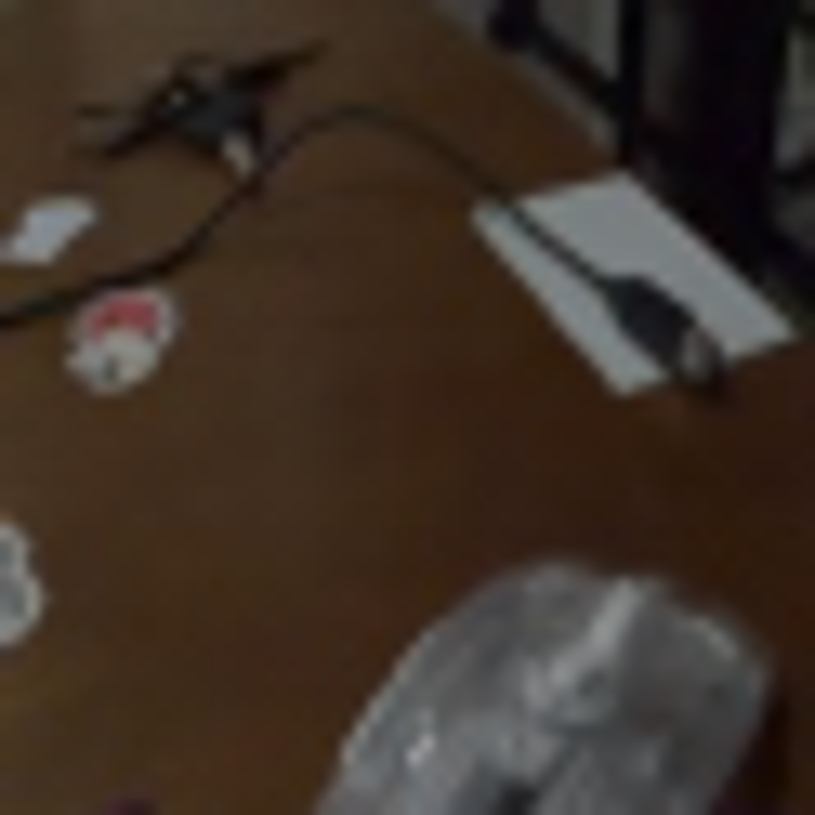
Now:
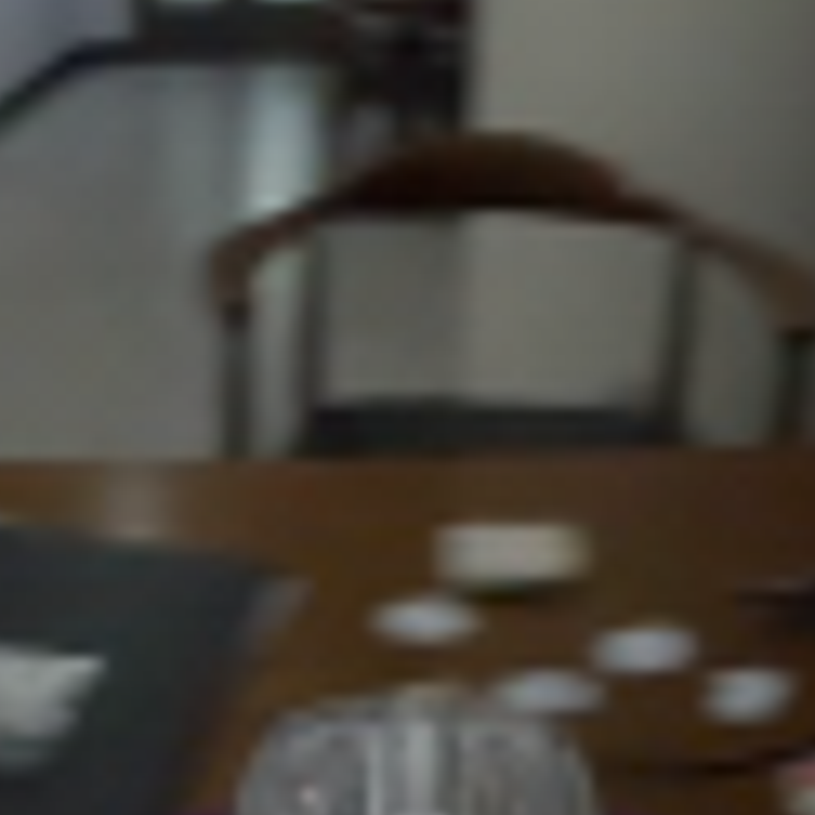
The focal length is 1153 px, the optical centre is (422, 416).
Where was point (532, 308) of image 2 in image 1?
out of view
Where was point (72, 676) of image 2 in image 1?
out of view
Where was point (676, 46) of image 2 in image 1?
out of view
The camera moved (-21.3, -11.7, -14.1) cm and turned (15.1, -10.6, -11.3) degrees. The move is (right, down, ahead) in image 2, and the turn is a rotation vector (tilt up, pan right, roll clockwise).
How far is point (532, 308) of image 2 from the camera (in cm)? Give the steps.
Match in image 1: out of view, so can't triangulate
Depth by eye ≈ 191.2 cm
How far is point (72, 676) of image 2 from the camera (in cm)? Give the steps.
Match in image 1: out of view, so can't triangulate
Depth by eye ≈ 53.1 cm
